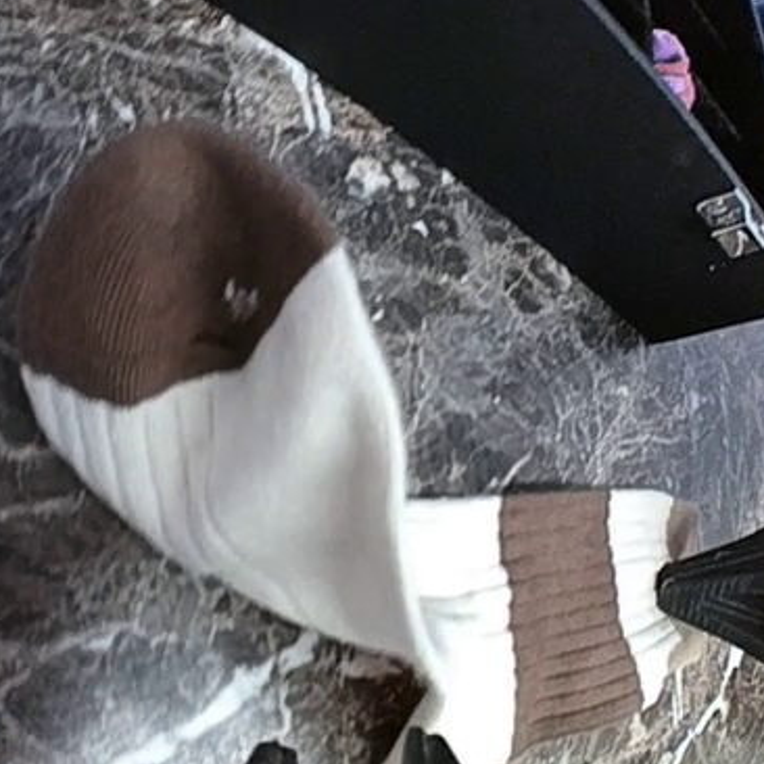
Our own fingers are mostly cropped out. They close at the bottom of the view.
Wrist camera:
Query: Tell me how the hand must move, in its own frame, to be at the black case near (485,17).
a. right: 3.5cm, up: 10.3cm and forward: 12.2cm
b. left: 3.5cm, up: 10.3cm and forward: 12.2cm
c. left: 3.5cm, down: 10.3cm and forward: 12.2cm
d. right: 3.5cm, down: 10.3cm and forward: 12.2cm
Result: a
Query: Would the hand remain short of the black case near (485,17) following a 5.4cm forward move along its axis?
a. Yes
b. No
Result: a
